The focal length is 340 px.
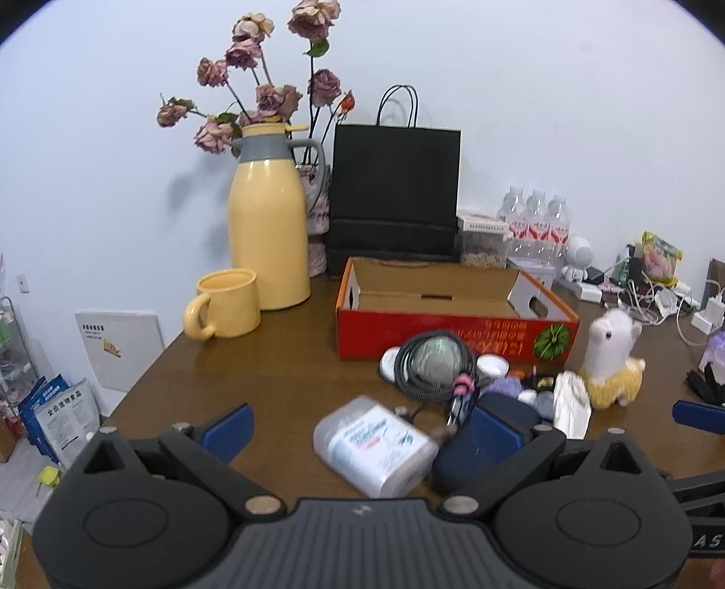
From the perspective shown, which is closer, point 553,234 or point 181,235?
point 553,234

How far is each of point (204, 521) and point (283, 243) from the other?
0.515 m

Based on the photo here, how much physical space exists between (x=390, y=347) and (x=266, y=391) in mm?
159

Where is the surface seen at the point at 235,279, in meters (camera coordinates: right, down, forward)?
(-0.208, -0.077, 0.517)

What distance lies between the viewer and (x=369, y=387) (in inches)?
15.04

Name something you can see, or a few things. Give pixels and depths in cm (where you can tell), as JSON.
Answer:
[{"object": "open red cardboard box", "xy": [385, 323], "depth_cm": 40.0}, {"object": "yellow jug", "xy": [268, 227], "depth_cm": 50.2}, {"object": "coiled grey cable", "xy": [431, 367]}, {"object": "tissue pack", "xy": [376, 446], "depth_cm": 24.4}, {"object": "plush alpaca", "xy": [612, 358], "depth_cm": 29.9}, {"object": "dark blue pouch", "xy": [462, 457], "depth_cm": 24.3}]

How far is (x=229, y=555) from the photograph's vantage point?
4.4 centimetres

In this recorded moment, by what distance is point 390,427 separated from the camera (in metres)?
0.263

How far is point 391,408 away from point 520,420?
0.136 m

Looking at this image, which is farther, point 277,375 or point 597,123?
point 597,123

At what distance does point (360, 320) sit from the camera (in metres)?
0.400

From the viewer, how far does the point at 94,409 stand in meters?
1.060

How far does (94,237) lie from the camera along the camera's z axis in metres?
0.786

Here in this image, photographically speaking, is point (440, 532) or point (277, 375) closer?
point (440, 532)

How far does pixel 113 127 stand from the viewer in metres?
0.635

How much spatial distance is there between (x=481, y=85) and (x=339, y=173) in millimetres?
412

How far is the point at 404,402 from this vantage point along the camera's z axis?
0.358 metres

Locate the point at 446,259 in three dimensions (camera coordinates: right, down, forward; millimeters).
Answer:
(172, -140, 676)
